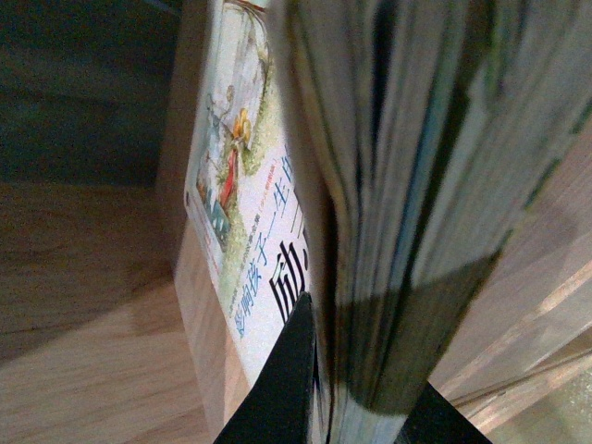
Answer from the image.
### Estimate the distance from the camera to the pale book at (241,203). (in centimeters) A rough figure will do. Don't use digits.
fifteen centimetres

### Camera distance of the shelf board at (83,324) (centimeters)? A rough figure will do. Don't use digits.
twenty-six centimetres

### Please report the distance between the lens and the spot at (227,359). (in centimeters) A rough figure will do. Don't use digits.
twenty-one centimetres

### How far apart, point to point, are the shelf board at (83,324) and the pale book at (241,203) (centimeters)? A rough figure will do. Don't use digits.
nineteen centimetres

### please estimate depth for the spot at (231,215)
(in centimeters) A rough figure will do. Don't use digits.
sixteen centimetres

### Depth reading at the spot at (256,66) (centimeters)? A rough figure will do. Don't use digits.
thirteen centimetres

